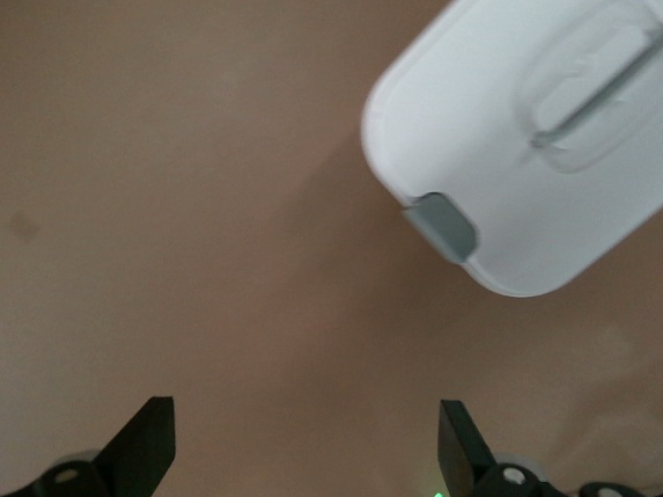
If I want the fingers aimed exactly at the lid seen at column 508, row 178, how do I shift them without going forward, in cm? Answer in JSON. Count right and down as positive.
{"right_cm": 14.7, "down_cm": -9.4}
I need the approach-axis distance from the fingertips to the lid seen at column 508, row 178. Measure in cm. Answer in JSON.
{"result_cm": 20.2}
